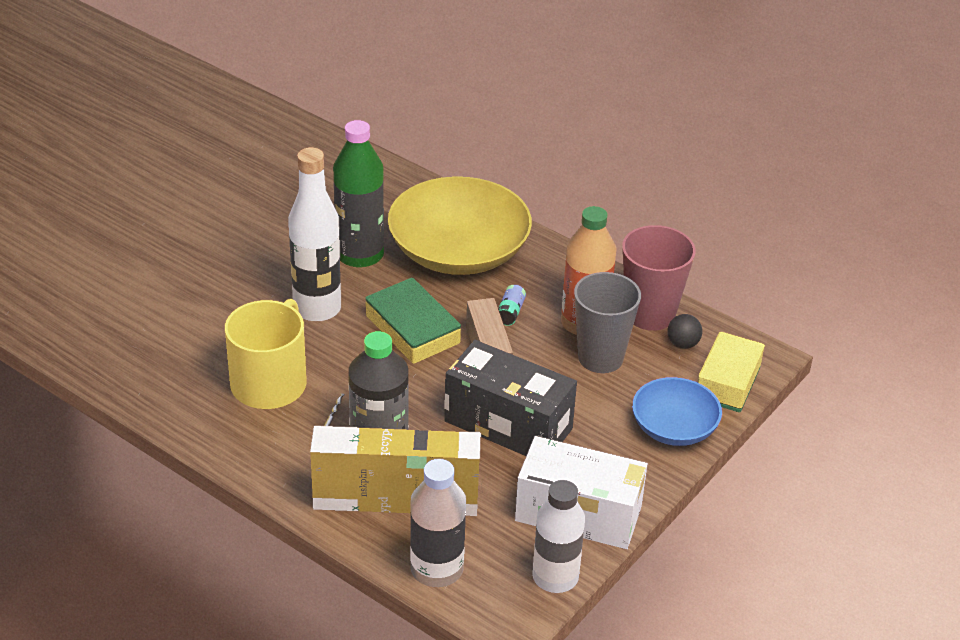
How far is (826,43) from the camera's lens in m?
3.849

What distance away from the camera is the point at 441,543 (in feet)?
5.642

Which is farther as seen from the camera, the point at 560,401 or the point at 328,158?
the point at 328,158

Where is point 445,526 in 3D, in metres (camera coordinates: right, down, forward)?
(-0.035, 0.210, 1.704)

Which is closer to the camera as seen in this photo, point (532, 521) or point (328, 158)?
point (532, 521)

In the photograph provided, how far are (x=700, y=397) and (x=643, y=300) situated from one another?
151 millimetres

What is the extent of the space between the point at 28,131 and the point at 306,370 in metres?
0.643

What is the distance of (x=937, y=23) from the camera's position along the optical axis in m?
3.931

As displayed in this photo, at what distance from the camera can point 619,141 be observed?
139.00 inches

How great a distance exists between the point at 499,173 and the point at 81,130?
4.018 feet

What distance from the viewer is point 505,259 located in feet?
6.939

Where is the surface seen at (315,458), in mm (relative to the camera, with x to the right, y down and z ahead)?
(-176, 148, 1788)

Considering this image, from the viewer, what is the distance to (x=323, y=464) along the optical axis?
1.794 meters

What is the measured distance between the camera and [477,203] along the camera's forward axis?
7.317 ft

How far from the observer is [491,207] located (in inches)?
87.56

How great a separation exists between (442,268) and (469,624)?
532 mm

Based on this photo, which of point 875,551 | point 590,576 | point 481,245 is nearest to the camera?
point 590,576

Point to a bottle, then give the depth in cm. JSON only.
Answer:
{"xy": [359, 198], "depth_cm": 208.5}

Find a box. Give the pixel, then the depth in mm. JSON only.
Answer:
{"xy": [508, 398], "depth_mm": 1871}
